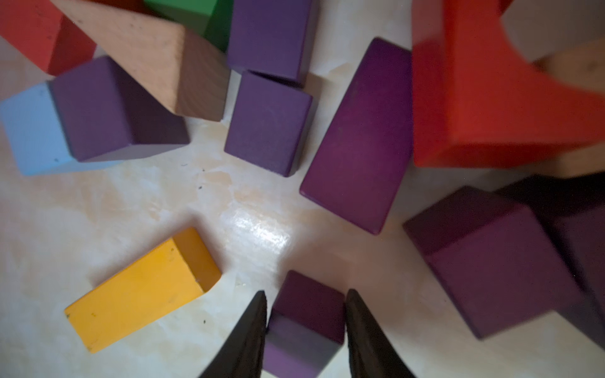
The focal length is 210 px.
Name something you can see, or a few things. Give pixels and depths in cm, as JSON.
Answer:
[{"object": "small purple cube", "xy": [306, 323], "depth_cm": 8.3}]

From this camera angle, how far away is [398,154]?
0.232ft

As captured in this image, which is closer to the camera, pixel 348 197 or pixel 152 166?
pixel 348 197

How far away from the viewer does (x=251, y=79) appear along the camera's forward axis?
7.9cm

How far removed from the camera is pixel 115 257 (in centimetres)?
12.4

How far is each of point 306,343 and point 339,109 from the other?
0.085 m

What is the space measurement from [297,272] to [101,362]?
0.153m

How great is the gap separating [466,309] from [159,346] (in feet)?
0.527

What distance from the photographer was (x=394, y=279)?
9.5 cm

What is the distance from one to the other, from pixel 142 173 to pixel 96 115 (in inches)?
1.55

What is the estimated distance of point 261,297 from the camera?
0.291 feet

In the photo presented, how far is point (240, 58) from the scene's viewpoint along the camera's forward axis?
0.079 m

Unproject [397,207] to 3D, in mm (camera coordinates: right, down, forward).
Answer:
(40, 10, 90)

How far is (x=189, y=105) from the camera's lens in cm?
7.8

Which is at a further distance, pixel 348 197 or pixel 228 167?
pixel 228 167

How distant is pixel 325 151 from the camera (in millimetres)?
72

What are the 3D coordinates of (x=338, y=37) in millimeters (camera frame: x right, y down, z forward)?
(14, -54, 85)

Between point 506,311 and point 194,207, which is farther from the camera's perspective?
point 194,207
